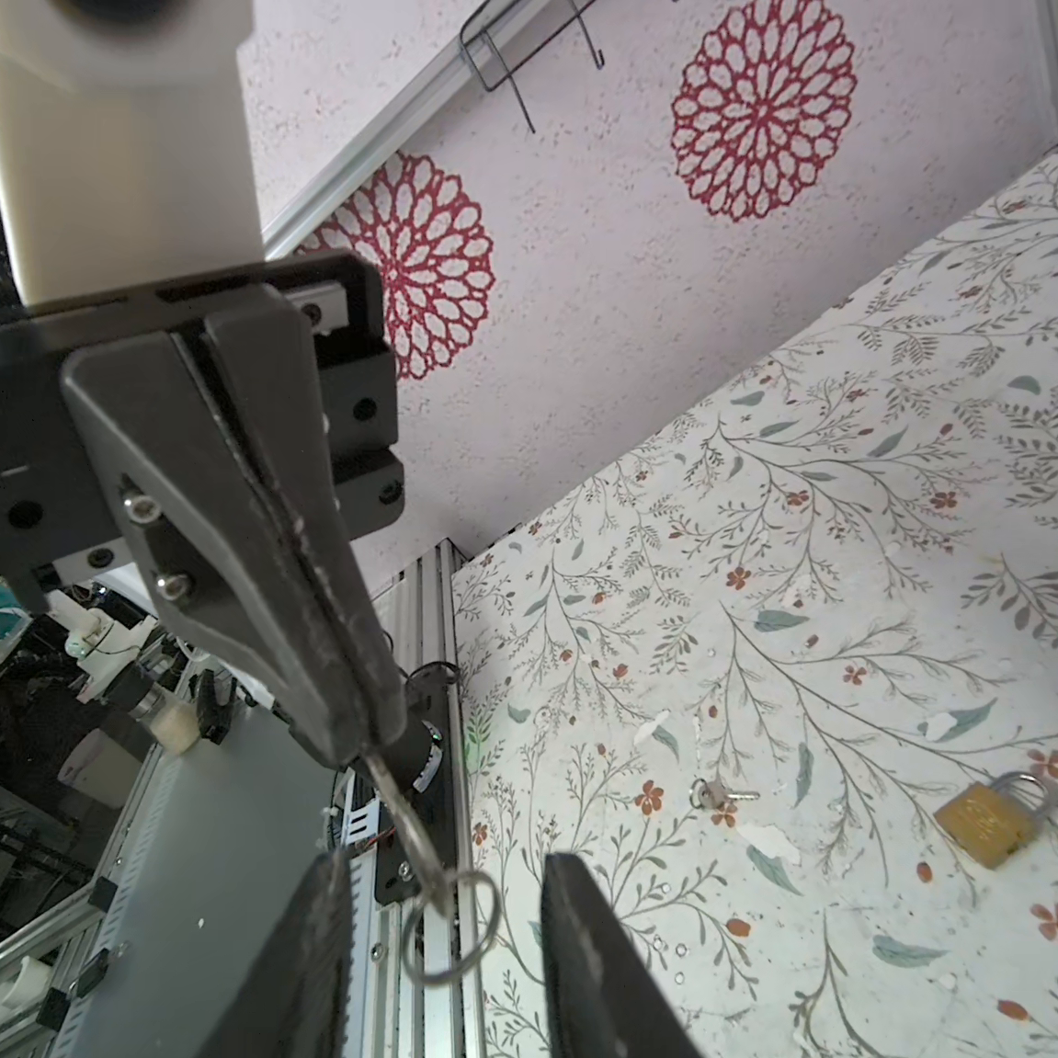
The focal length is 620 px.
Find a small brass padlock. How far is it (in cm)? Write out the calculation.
Position in the image: (989, 821)
Endpoints: (959, 845), (1042, 779)
Size in the image = √((1042 - 959)² + (845 - 779)²) = 106 px
True size ≈ 4.7 cm
Depth = focal length · true size / size in the image = 620 · 4.7 / 106 = 27.5 cm
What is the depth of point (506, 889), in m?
0.40
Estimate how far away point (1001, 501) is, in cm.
35.9
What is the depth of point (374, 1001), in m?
0.40
